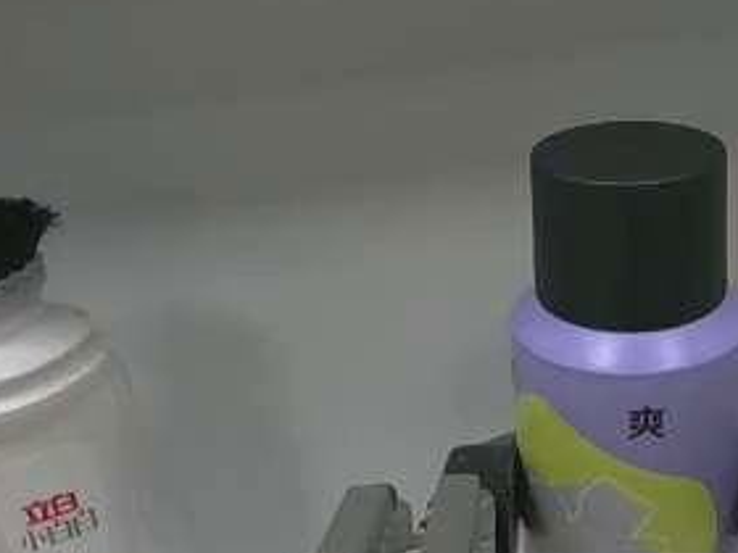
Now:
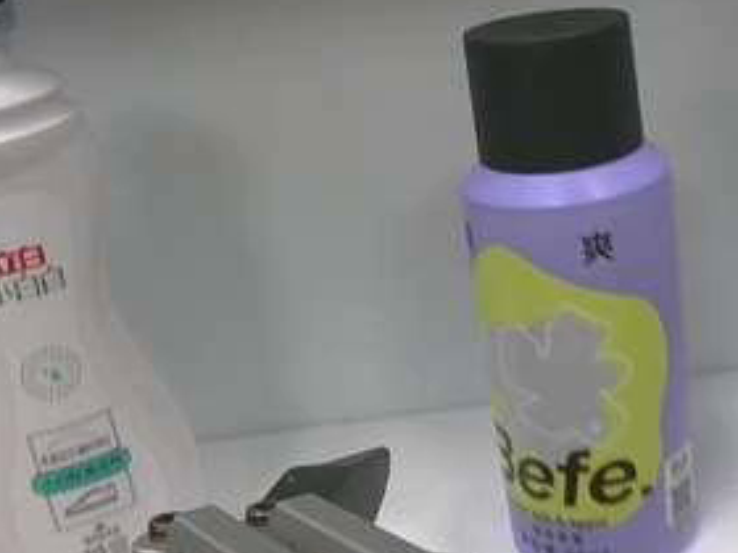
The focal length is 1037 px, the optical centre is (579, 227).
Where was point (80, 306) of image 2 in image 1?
[112, 544]
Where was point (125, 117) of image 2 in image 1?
[153, 315]
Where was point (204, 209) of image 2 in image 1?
[231, 398]
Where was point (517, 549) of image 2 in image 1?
out of view
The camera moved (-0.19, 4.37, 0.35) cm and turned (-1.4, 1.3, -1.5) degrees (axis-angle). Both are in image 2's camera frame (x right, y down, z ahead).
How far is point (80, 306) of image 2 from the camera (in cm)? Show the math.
Same point in image 1: (112, 544)
Lens distortion: small
With the camera's turn undone = (112, 544) rotated by (1.4, -1.3, 1.5) degrees = (79, 507)
Shift in y = 507 - 306 = 201 px
Pixels from centre = 507 - 227 = 280 px
Depth = (focal length · move down - pixels from centre · move ahead) / shift = (1037 · 4.37 - 280 · 0.35) / 201 = (4531.69 - 98) / 201 = 4433.69 / 201 = 22.1 cm
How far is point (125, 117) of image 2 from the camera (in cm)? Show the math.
Same point in image 1: (153, 315)
Lens distortion: small
With the camera's turn undone = (153, 315) rotated by (1.4, -1.3, 1.5) degrees = (124, 279)
Shift in y = 279 - 117 = 162 px
Pixels from centre = 279 - 227 = 52 px
Depth = (focal length · move down - pixels from centre · move ahead) / shift = (1037 · 4.37 - 52 · 0.35) / 162 = (4531.69 - 18.2) / 162 = 4513.49 / 162 = 27.9 cm
